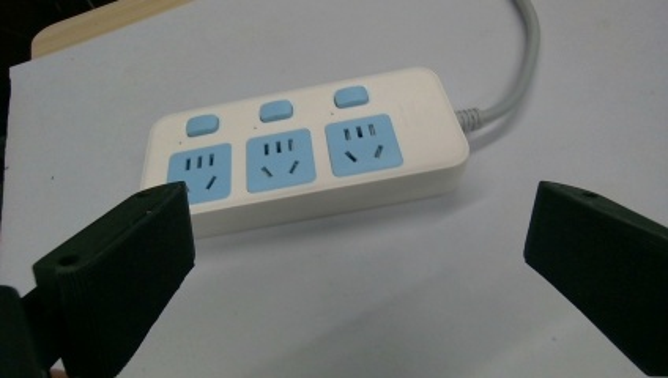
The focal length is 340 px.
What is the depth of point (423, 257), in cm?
16.9
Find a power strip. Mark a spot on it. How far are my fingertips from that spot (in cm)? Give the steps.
Where the fingertips would meet: at (363, 211), depth ≈ 11.4 cm
Power strip: at (352, 145), depth ≈ 17.1 cm
Forward = object depth - fingertip depth = 17.1 - 11.4 = 5.7 cm
Right of the fingertips ≈ -0.1 cm
Down from the fingertips ≈ -2.9 cm
Total distance = sqrt(forward^2 + right^2 + down^2) = sqrt(5.7^2 + (-0.1)^2 + (-2.9)^2) = 6.4 cm
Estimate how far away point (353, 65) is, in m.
0.243
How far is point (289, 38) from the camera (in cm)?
26.7
